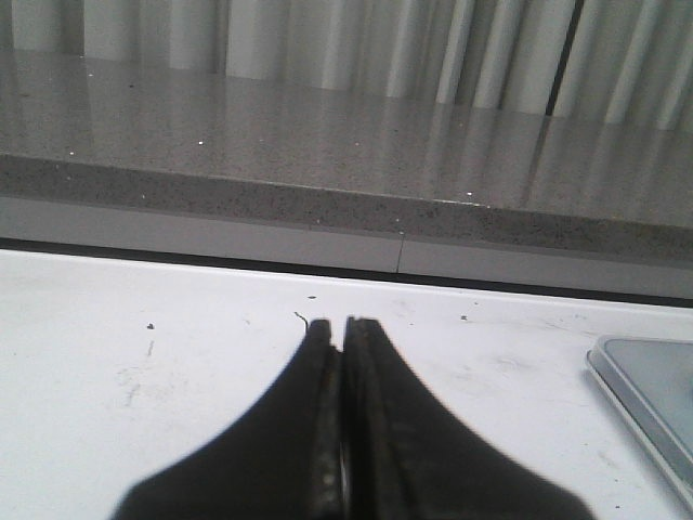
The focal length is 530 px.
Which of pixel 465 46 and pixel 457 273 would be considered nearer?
pixel 457 273

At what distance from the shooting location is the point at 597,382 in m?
0.440

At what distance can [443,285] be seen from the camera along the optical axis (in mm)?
569

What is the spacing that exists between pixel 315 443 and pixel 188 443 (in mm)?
292

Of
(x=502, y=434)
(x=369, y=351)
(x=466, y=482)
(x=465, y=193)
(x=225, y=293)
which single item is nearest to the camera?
(x=466, y=482)

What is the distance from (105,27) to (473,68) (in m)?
0.732

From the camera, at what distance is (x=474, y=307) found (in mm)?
531

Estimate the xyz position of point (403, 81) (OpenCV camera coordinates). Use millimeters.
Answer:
(114, -315, 1088)

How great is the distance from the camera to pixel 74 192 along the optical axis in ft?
1.652

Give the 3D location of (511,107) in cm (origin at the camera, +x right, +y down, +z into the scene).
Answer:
(35.0, -27.3, 113.8)

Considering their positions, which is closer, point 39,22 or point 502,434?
point 502,434

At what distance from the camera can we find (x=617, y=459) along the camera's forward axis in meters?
0.361

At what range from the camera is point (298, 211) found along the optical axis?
0.520 m

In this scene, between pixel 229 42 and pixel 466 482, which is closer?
pixel 466 482

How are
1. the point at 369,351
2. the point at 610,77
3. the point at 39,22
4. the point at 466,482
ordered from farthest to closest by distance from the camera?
the point at 610,77 → the point at 39,22 → the point at 369,351 → the point at 466,482

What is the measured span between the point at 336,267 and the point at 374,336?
446 millimetres

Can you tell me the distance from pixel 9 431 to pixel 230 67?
0.886 m

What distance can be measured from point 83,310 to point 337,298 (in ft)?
0.720

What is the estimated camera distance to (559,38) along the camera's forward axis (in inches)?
41.85

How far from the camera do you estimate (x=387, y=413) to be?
3.13 inches

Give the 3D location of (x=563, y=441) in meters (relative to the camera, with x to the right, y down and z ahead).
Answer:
(0.150, 0.143, 0.372)

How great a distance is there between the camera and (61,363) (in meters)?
0.381
